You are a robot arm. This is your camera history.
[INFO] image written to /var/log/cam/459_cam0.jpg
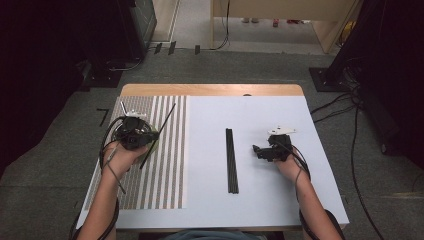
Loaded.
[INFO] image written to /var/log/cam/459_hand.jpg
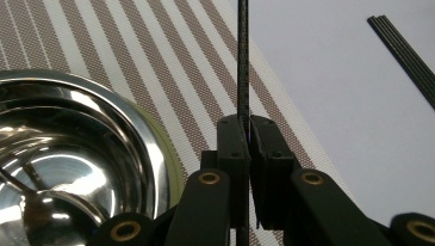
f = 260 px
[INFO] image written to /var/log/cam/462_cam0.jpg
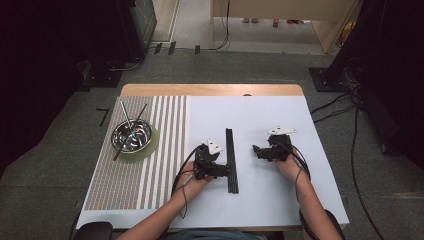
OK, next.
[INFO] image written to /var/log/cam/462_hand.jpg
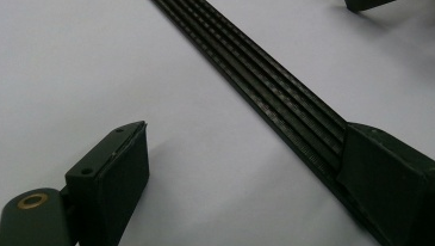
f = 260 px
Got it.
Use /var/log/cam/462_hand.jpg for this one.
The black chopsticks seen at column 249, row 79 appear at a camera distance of 124 mm.
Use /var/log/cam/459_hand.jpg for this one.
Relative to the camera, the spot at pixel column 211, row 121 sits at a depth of 200 mm.
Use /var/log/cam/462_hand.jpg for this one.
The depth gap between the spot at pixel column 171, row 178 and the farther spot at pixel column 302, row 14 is 49 mm.
